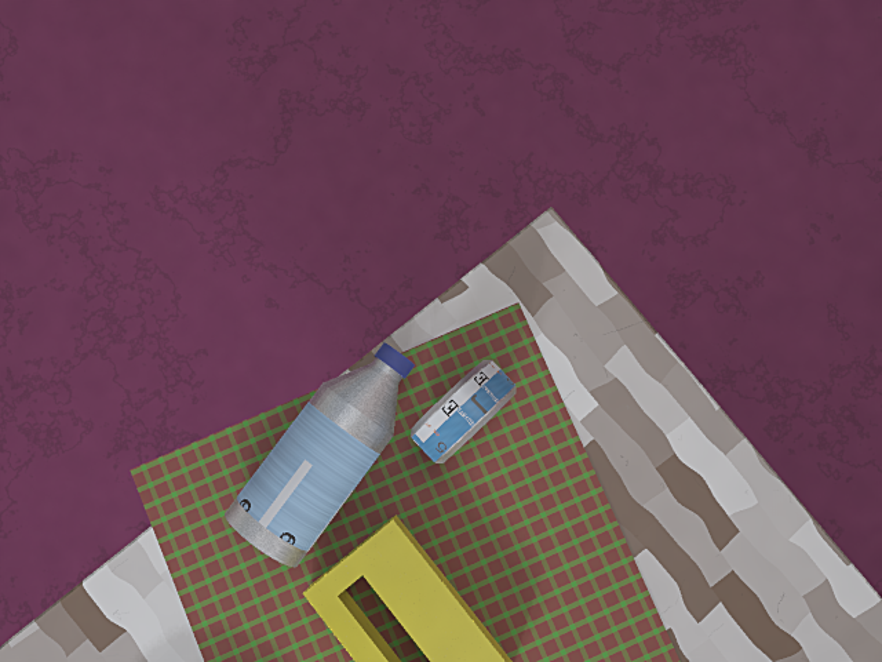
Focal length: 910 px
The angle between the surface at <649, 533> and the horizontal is 0°.
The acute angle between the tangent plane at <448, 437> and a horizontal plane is 33°.
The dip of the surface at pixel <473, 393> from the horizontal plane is 17°.
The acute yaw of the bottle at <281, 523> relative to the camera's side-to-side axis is 54°.
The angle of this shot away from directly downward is 7°.
